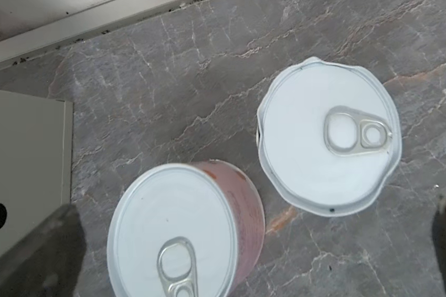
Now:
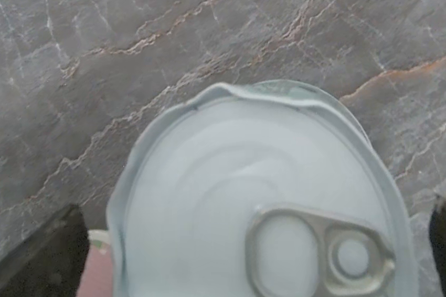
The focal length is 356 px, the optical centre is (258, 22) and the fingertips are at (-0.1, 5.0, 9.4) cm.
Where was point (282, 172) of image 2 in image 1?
[341, 94]
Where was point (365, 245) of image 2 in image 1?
[379, 130]
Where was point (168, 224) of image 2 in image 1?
[287, 116]
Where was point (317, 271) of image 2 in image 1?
[356, 137]
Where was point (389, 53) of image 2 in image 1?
[399, 66]
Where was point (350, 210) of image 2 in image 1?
[373, 112]
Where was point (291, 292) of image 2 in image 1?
[343, 146]
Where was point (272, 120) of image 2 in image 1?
[338, 73]
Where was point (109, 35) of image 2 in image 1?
[230, 46]
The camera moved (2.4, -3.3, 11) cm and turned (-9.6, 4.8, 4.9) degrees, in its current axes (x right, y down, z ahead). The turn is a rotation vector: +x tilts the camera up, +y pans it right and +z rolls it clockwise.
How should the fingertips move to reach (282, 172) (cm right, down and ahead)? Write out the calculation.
Match in image 1: (341, 94)
Lens distortion: small
With the camera's turn undone = (341, 94) rotated by (9.6, -4.8, -4.9) degrees = (312, 27)
Shift in y = 27 - 172 = -145 px
Pixels from centre = 27 - 22 = 5 px
Depth = (focal length * move down - pixels from centre * move ahead) / shift = (356 * (-3.3) - 5 * 11) / (-145) = (-1174.8 - 55) / (-145) = -1229.8 / (-145) = 8.5 cm
Right of the camera ~ 0.6 cm
Down from the camera ~ 3.3 cm
From the fingertips = (right, down, depth) - fingertips = (0.6, 3.3, 8.5) - (-0.1, 5.0, 9.4) = (0.7, -1.7, -0.9) cm
Between the fingers? no
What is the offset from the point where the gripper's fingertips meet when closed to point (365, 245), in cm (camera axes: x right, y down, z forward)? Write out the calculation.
Match in image 1: (379, 130)
Lens distortion: small
With the camera's turn undone = (379, 130) rotated by (9.6, -4.8, -4.9) degrees = (349, 57)
Shift in y = 57 - 245 = -188 px
Pixels from centre = 57 - 22 = 35 px
Depth = (focal length * move down - pixels from centre * move ahead) / shift = (356 * (-3.3) - 35 * 11) / (-188) = (-1174.8 - 385) / (-188) = -1559.8 / (-188) = 8.3 cm
Right of the camera ~ 2.5 cm
Down from the camera ~ 4.9 cm
From the fingertips = (right, down, depth) - fingertips = (2.5, 4.9, 8.3) - (-0.1, 5.0, 9.4) = (2.6, -0.1, -1.1) cm
Between the fingers? maybe
